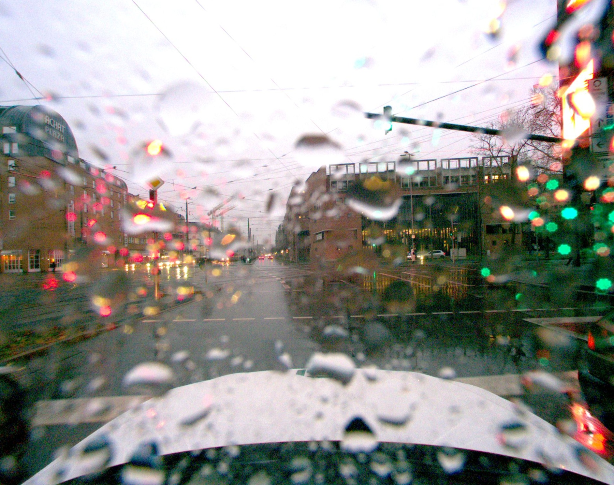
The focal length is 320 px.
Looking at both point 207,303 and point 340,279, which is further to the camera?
point 340,279

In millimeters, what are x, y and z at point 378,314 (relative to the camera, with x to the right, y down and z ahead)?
(1788, 1763, 7783)

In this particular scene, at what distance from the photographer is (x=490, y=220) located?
206 ft

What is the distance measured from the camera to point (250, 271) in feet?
188

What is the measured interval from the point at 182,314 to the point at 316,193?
66432mm

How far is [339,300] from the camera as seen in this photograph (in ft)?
32.7

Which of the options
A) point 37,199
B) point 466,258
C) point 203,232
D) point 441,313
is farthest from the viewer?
point 37,199

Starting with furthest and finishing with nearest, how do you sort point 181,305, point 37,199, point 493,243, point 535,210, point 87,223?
1. point 87,223
2. point 493,243
3. point 37,199
4. point 535,210
5. point 181,305

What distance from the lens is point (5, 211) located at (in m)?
54.1

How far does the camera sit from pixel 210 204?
1095 centimetres

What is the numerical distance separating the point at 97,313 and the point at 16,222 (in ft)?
202

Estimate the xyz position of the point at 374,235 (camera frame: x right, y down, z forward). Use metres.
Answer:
(12.52, -1.33, 57.45)

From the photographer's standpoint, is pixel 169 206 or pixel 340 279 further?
pixel 340 279

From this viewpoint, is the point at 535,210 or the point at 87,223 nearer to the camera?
the point at 535,210

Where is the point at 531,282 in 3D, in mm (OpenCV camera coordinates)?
(10795, 1876, 14785)

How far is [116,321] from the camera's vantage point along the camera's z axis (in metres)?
7.39

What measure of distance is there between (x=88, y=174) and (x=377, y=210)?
5886cm

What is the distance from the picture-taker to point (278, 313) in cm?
786

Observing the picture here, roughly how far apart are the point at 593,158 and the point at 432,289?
30.1 metres

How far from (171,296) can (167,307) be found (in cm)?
402

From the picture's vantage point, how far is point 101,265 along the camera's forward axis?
72412 millimetres

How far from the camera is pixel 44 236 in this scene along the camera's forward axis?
5429cm

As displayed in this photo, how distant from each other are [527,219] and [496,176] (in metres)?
19.4
